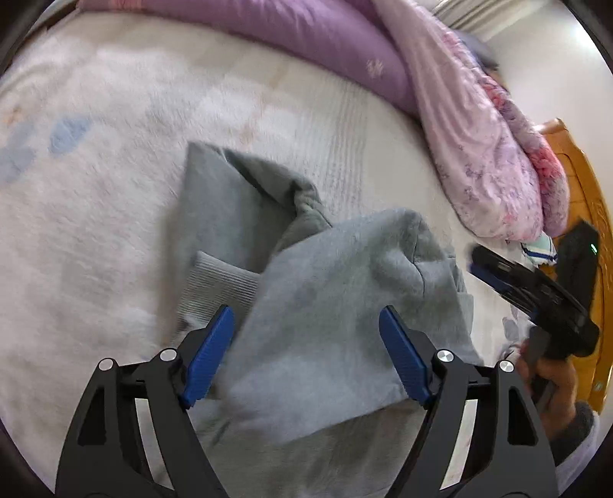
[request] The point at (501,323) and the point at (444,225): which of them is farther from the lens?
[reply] the point at (501,323)
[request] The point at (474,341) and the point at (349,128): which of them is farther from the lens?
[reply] the point at (474,341)
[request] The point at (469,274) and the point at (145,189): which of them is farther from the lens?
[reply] the point at (469,274)
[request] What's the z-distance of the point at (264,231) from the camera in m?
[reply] 0.203 metres
